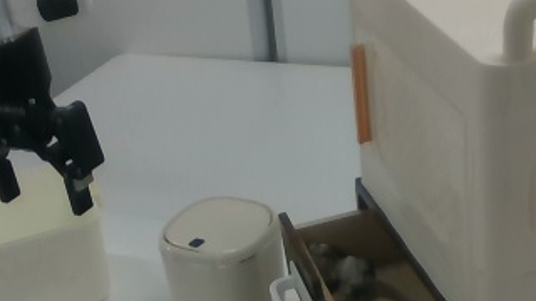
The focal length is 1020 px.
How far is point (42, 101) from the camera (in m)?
0.869
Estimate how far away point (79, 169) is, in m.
0.874
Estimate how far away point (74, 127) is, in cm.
86.0
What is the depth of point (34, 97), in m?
0.862
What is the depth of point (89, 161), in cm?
88.0
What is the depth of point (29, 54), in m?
0.847
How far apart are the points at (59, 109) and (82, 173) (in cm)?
5.7
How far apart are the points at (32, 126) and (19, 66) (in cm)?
5.7
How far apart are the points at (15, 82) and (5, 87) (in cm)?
0.9
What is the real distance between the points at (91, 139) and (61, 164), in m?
0.035
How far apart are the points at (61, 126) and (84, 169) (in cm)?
4.2
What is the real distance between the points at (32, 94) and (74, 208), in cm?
10.9
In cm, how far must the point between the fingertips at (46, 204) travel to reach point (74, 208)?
4.9
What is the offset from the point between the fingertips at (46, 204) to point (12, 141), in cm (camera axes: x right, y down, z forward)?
-2.2, -5.3, -4.1
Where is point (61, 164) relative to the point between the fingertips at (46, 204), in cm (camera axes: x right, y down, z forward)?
2.5, -3.0, -6.1
